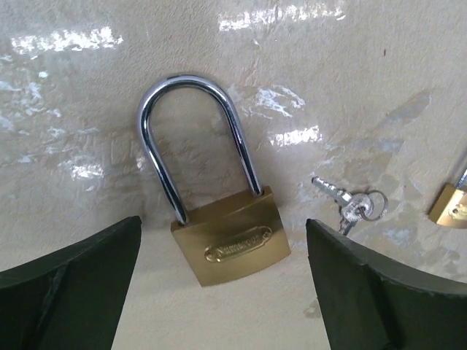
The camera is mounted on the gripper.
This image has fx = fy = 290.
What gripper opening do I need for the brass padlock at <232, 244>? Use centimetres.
4.7 centimetres
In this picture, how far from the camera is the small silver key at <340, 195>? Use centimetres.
16.9 centimetres
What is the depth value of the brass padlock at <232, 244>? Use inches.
6.0 inches
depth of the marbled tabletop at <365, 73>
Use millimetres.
141 millimetres
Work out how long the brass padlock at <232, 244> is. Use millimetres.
112 millimetres
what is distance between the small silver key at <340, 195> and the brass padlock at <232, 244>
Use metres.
0.071 metres
